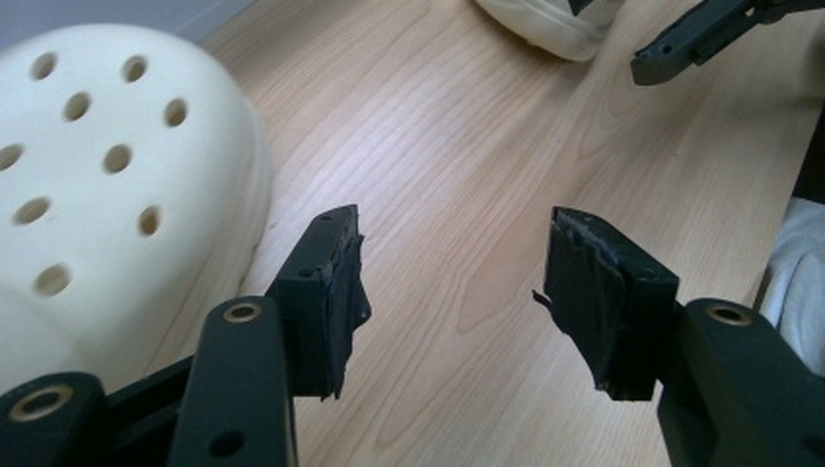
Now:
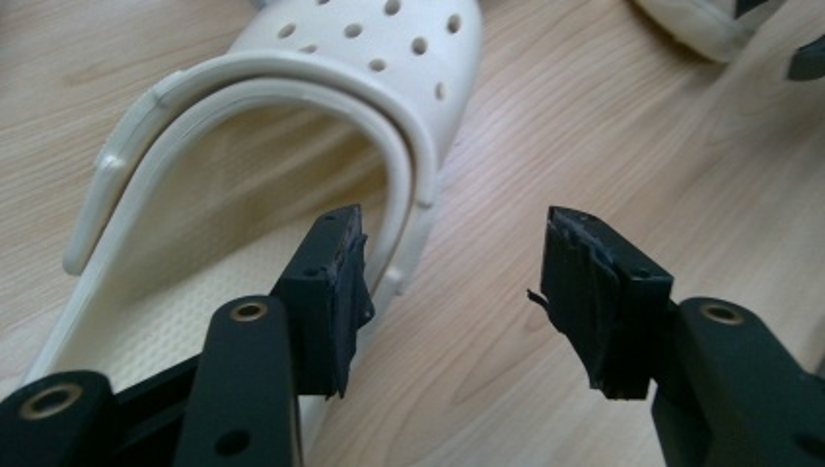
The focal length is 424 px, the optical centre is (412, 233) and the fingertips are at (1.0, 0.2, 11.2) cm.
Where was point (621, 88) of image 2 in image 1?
[475, 110]
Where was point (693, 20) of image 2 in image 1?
[536, 20]
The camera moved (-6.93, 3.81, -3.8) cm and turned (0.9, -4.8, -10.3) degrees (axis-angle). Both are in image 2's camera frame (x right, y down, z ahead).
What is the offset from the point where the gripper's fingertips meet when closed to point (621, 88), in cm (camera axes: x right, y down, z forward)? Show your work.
In image 1: (475, 110)
Lens distortion: small
With the camera's turn undone = (475, 110) rotated by (-0.9, 4.8, 10.3) degrees = (532, 132)
Parallax in x = 532 − 621 = -89 px
Pixels from centre = 532 − 412 = 120 px
Depth = (focal length × move right − pixels from centre × move ahead) / parallax = (424 × (-6.93) − 120 × (-3.8)) / (-89) = (-2938.32 − (-456)) / (-89) = -2482.32 / (-89) = 27.9 cm
Right of the camera ≈ 13.9 cm
Down from the camera ≈ -9.6 cm
From the fingertips = (right, down, depth) − fingertips = (13.9, -9.6, 27.9) − (1.0, 0.2, 11.2) = (12.9, -9.8, 16.7) cm
Would closing now pinch that exact spot? no
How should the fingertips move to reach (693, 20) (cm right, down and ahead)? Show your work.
In image 1: (536, 20)
Lens distortion: small
With the camera's turn undone = (536, 20) rotated by (-0.9, 4.8, 10.3) degrees = (611, 51)
Parallax in x = 611 − 693 = -82 px
Pixels from centre = 611 − 412 = 199 px
Depth = (focal length × move right − pixels from centre × move ahead) / parallax = (424 × (-6.93) − 199 × (-3.8)) / (-82) = (-2938.32 − (-756.2)) / (-82) = -2182.12 / (-82) = 26.6 cm
Right of the camera ≈ 17.8 cm
Down from the camera ≈ -13.6 cm
From the fingertips = (right, down, depth) − fingertips = (17.8, -13.6, 26.6) − (1.0, 0.2, 11.2) = (16.8, -13.8, 15.4) cm
Would closing now pinch that exact spot? no
